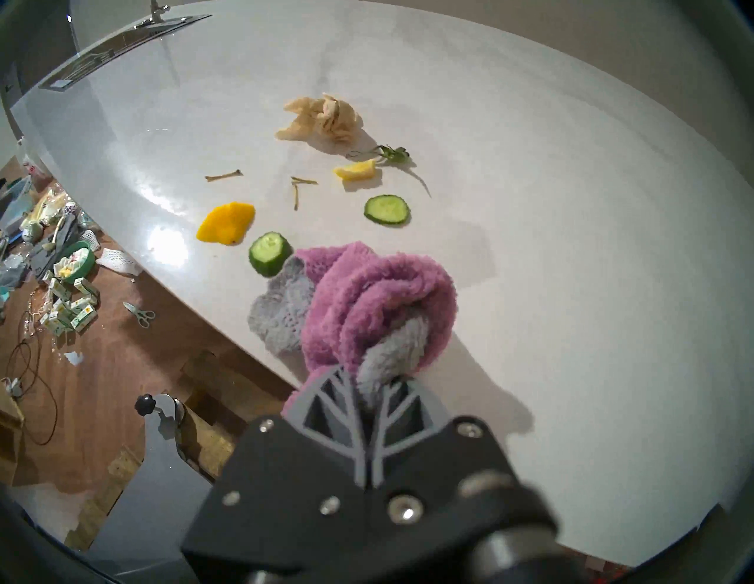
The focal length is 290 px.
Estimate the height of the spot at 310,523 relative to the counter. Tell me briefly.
Measured up from the counter, the spot at 310,523 is at 3.1 in.
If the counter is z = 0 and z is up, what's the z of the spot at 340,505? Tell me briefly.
Relative to the counter, the height of the spot at 340,505 is 3.0 in.
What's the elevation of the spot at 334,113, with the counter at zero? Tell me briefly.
Measured up from the counter, the spot at 334,113 is at 1.0 in.
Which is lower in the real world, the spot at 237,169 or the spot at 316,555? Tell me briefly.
Of the spot at 237,169 and the spot at 316,555, the spot at 237,169 is lower.
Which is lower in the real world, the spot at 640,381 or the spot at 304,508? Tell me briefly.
The one that's lower is the spot at 640,381.
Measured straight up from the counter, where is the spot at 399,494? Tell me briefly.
Measured up from the counter, the spot at 399,494 is at 2.9 in.
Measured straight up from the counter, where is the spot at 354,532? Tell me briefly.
Relative to the counter, the height of the spot at 354,532 is 3.2 in.
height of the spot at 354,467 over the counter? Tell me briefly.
Measured up from the counter, the spot at 354,467 is at 2.6 in.
